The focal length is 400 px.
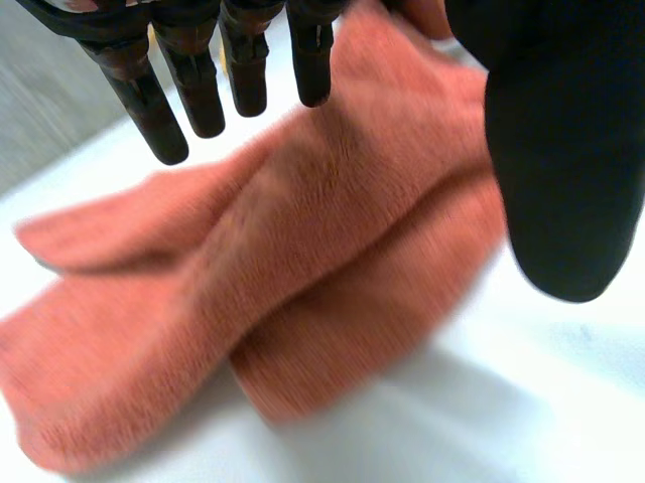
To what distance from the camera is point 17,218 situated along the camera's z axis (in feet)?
1.723

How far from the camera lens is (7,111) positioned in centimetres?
60.0

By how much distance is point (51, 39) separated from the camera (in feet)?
2.013

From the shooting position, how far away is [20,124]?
0.615 metres

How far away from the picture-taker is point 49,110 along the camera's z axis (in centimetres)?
63.5

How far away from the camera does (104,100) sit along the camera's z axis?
684 mm

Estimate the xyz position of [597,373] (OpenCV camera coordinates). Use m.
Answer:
(0.146, 0.069, 0.209)

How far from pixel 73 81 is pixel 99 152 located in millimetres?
144

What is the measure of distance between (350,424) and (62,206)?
460 millimetres

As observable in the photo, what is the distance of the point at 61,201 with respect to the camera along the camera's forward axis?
1.673ft

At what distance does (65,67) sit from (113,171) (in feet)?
0.837

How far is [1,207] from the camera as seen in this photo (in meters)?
0.585

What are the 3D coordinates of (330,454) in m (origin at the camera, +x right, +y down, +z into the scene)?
(0.004, 0.120, 0.225)

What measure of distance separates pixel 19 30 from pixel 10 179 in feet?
0.734

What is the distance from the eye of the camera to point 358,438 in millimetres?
226

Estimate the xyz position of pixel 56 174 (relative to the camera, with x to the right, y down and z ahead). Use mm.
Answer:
(-414, -110, 609)
